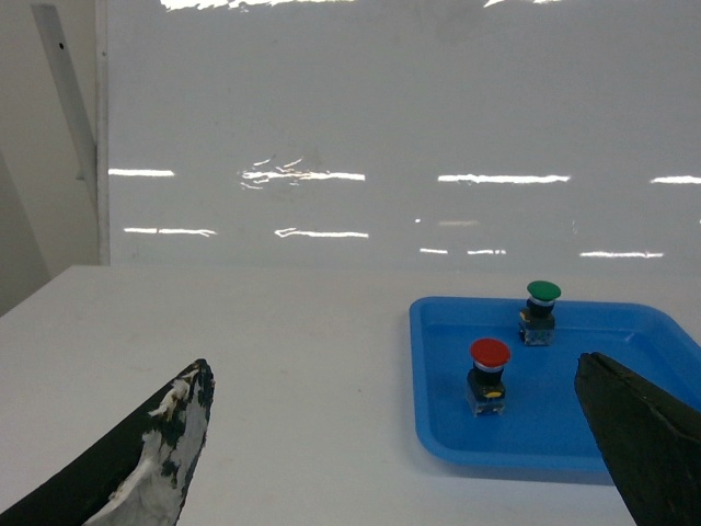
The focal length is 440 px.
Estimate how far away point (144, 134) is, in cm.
73.3
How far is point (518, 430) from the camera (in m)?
0.436
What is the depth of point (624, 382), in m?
0.087
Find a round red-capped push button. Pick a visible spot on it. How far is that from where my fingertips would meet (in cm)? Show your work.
Where the fingertips would meet: pixel (396, 374), depth ~ 10.0 cm
Round red-capped push button: pixel (490, 353), depth ~ 42.3 cm
Forward = object depth - fingertip depth = 42.3 - 10.0 = 32.3 cm
Right of the fingertips ~ 11.8 cm
Down from the fingertips ~ 5.3 cm
Total distance = sqrt(forward**2 + right**2 + down**2) = sqrt(32.3**2 + 11.8**2 + 5.3**2) = 34.8 cm
